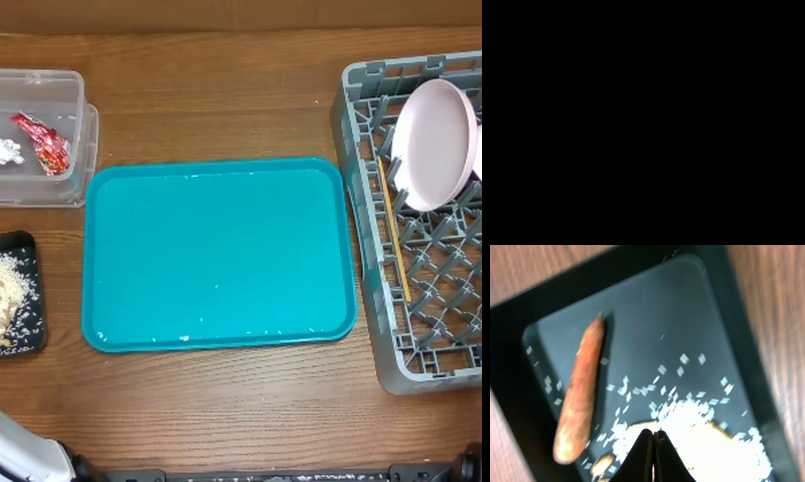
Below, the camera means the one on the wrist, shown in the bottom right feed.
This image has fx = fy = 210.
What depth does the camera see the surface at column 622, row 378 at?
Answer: Maybe 7.2 inches.
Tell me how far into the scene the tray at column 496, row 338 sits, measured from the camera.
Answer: Somewhere near 6.7 inches.
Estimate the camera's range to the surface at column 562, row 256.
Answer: 7.1 inches.
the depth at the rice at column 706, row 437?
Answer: That's 7.0 inches.
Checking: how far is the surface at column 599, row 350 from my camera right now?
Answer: 7.1 inches or so.
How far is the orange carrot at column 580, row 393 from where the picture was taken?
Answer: It's about 7.1 inches away.
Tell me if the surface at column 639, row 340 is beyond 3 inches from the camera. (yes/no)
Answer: Yes
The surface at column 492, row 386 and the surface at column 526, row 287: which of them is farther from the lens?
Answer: It's the surface at column 526, row 287.
